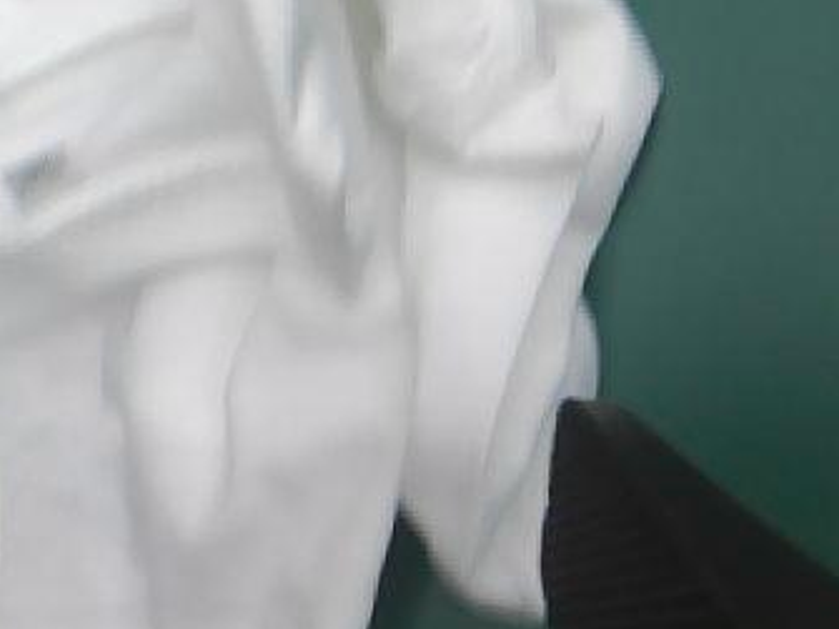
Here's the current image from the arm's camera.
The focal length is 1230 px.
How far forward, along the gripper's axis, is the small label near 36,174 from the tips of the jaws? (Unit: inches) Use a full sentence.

The forward offset of the small label near 36,174 from the gripper's fingertips along the approach axis is 7.0 inches.

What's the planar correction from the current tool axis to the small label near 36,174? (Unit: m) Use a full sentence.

The in-plane displacement from the gripper axis to the small label near 36,174 amounts to 0.055 meters to the left and 0.037 meters down.

